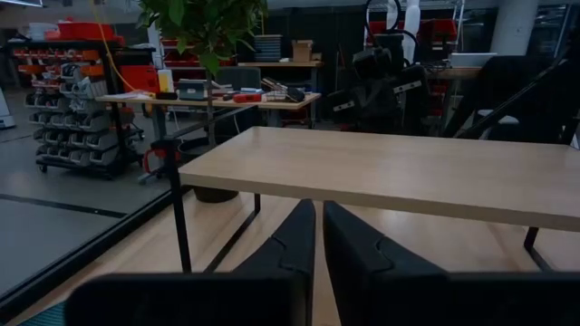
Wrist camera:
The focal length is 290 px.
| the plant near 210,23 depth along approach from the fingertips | 37 centimetres |
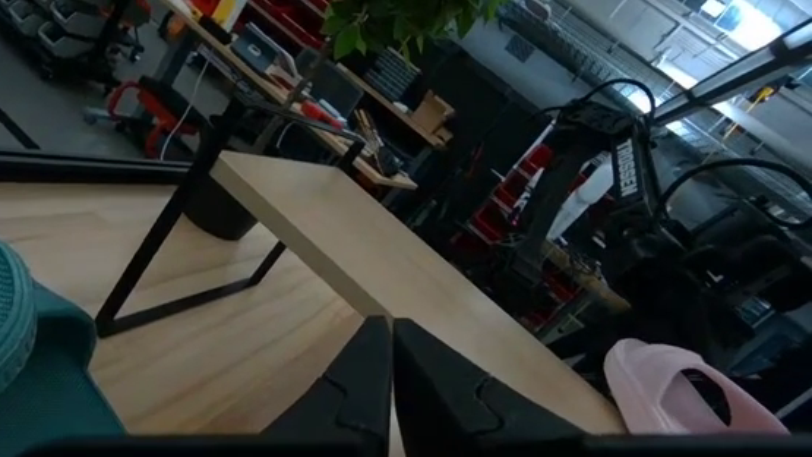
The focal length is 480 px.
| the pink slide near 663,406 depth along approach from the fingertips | 19 centimetres |
